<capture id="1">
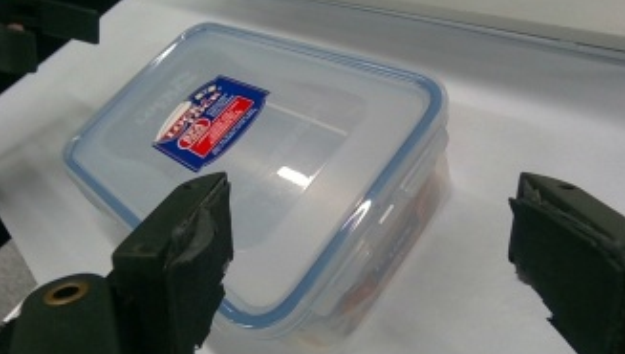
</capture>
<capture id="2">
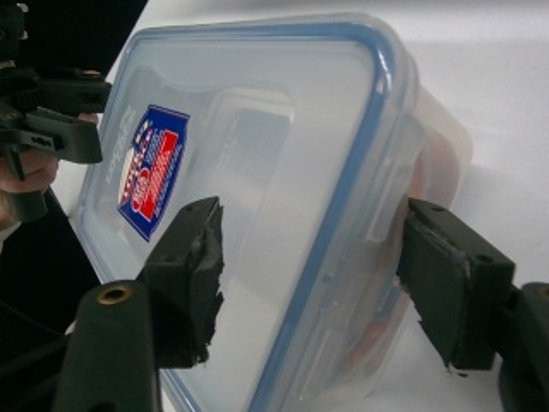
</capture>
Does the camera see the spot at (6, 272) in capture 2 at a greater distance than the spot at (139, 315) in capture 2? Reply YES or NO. YES
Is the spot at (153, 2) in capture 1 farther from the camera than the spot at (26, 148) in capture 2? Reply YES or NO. YES
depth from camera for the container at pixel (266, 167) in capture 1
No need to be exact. Approximately 17 centimetres
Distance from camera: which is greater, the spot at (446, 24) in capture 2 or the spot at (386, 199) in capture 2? The spot at (446, 24) in capture 2
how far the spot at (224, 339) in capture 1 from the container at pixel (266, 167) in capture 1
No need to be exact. Approximately 10 centimetres
